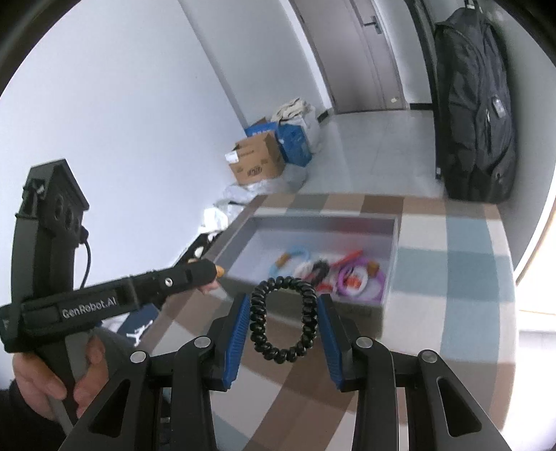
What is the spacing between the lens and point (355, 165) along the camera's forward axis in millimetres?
1263

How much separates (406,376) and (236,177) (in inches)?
50.44

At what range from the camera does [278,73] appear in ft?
5.19

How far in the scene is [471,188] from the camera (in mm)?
324

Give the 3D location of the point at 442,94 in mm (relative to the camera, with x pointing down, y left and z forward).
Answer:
(-298, -352, 321)

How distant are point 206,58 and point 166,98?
398 mm

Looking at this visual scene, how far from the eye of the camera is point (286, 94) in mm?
1703

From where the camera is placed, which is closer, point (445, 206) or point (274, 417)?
point (274, 417)

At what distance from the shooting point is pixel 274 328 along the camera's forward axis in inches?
8.52

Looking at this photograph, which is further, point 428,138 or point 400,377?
point 428,138

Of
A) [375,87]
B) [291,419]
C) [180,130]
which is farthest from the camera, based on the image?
[375,87]

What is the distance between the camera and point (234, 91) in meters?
1.27

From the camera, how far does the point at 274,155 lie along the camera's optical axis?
116.8 centimetres

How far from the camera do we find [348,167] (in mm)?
1270

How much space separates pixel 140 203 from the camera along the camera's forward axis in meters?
0.90

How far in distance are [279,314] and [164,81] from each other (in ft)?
4.01

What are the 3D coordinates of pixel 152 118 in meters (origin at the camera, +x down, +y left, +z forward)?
(-0.533, 0.613, 0.872)

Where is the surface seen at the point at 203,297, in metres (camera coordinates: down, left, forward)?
(0.100, 0.105, 0.290)

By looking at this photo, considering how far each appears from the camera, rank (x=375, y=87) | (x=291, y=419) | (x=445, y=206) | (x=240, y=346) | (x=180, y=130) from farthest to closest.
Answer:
(x=375, y=87) → (x=180, y=130) → (x=445, y=206) → (x=291, y=419) → (x=240, y=346)

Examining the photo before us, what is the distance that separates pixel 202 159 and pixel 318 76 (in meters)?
1.80

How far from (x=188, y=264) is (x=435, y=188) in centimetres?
110.4

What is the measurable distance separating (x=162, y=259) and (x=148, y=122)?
0.69 metres

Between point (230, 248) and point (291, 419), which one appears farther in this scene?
point (230, 248)
